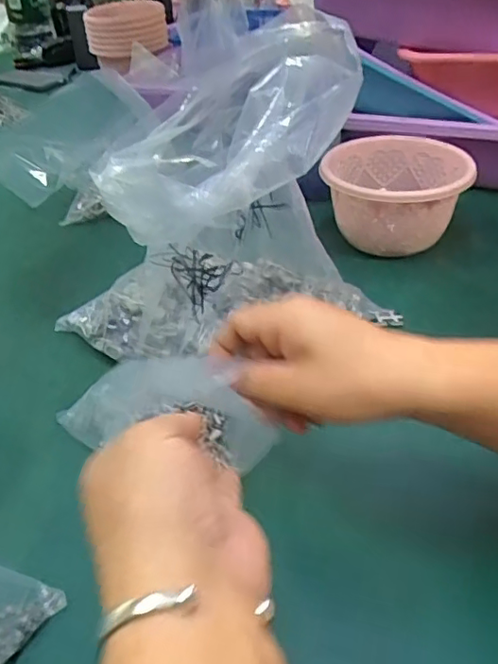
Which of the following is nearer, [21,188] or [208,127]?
[208,127]

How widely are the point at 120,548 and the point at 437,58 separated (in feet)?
2.00

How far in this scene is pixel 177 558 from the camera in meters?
0.19

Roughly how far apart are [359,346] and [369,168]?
0.42m

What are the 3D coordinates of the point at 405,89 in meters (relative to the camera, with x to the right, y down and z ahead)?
(0.182, -0.283, 0.657)

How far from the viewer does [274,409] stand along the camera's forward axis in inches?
12.52

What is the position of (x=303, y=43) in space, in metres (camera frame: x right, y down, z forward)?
(0.040, -0.211, 0.409)

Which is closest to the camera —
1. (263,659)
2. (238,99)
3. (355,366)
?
(263,659)

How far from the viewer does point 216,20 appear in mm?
1000

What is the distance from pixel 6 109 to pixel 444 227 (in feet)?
2.75

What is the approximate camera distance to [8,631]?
0.32 metres

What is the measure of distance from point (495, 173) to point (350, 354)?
49.1cm

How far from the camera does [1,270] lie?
64.3 cm

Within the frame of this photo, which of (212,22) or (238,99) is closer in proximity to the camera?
(238,99)

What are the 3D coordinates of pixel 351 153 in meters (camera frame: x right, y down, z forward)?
(0.114, -0.200, 0.635)

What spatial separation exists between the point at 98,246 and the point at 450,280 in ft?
1.25

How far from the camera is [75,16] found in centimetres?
120.1

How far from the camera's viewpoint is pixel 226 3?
3.332 feet

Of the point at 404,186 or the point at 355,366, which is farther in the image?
the point at 404,186

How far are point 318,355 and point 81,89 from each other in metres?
0.46

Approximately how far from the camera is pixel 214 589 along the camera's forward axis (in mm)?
187

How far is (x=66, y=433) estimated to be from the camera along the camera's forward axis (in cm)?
43.6

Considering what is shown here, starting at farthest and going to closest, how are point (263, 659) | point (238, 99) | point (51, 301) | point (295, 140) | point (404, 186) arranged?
point (404, 186)
point (51, 301)
point (238, 99)
point (295, 140)
point (263, 659)
